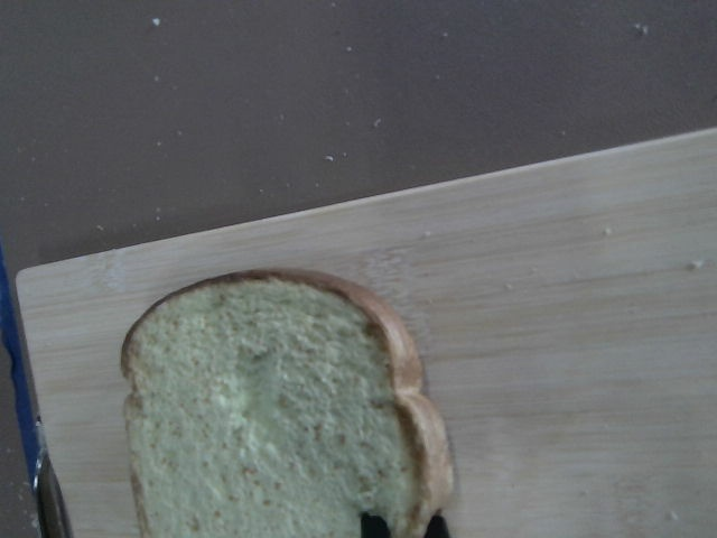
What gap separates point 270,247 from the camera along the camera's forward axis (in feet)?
0.58

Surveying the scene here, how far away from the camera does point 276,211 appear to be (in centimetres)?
19.3

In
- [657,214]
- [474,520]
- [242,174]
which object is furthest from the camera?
[242,174]

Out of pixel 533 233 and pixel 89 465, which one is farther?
pixel 89 465

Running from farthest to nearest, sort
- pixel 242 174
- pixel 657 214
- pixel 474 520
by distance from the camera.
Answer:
pixel 242 174
pixel 474 520
pixel 657 214

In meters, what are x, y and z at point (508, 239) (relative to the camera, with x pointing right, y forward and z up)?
(0.044, 0.154, 0.008)

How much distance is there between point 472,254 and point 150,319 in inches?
4.17

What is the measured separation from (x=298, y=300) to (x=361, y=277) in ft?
0.08

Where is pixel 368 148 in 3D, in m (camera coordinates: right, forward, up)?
(0.003, 0.181, 0.041)

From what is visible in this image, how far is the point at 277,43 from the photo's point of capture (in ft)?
0.61

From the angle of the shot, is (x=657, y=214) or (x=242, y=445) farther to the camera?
(x=242, y=445)

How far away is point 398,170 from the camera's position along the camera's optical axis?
17.8 centimetres

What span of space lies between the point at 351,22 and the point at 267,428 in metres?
0.14

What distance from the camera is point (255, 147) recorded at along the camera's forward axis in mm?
193

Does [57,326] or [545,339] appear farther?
[57,326]

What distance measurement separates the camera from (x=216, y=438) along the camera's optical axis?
0.549 feet

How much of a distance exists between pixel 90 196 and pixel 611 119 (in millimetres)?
200

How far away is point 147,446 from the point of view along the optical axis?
0.576 feet

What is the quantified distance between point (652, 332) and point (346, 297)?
86 millimetres

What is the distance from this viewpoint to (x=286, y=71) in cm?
18.7

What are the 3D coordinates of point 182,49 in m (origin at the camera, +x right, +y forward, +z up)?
(-0.068, 0.199, 0.084)

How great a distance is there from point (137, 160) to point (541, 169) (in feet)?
0.51

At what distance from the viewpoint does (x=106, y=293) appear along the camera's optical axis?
19.9cm
